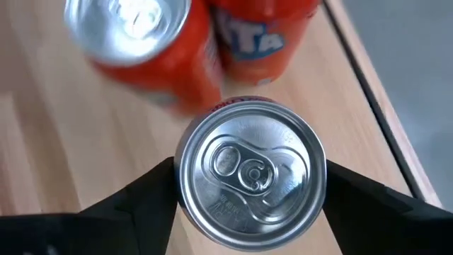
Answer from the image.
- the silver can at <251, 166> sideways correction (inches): left 0.1
